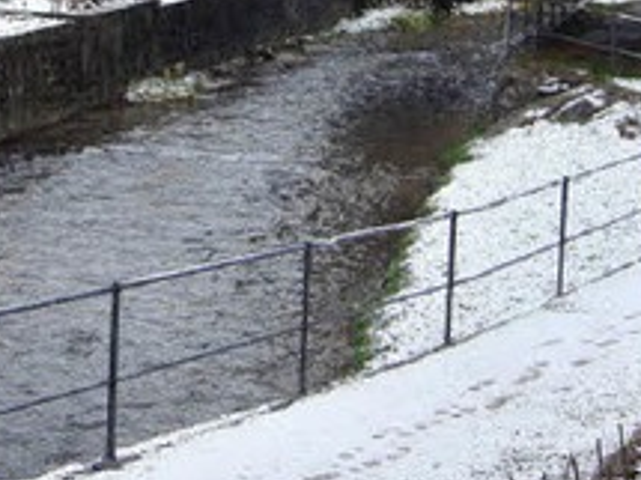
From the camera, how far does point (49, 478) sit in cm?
1087

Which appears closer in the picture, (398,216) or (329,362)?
(329,362)

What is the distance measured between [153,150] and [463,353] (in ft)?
51.4

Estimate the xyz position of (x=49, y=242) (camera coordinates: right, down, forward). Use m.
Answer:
(-2.75, 0.03, 22.31)

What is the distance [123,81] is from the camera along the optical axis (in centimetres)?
3556

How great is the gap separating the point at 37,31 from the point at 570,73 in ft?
25.6

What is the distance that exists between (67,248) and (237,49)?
784 inches

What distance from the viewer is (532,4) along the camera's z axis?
38.4 metres

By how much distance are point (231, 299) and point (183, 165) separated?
28.2 feet

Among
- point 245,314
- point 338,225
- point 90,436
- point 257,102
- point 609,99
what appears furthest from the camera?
point 257,102

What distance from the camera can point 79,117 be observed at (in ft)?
108

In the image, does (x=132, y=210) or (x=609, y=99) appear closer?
(x=132, y=210)

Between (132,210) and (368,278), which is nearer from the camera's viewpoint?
(368,278)

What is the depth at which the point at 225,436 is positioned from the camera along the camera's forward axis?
1144cm

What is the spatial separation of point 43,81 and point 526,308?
16696 mm

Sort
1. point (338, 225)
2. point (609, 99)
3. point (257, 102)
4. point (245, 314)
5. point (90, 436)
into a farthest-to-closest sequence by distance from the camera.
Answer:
point (257, 102), point (609, 99), point (338, 225), point (245, 314), point (90, 436)

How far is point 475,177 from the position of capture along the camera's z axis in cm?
2602

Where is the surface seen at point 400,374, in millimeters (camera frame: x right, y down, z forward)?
(487, 813, 13361)

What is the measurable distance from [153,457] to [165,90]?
981 inches

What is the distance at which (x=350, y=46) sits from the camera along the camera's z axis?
43972mm

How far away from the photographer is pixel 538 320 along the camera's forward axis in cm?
1483

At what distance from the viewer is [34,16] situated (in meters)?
34.7

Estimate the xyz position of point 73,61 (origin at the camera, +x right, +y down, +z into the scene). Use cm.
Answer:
(-374, -271, 3324)
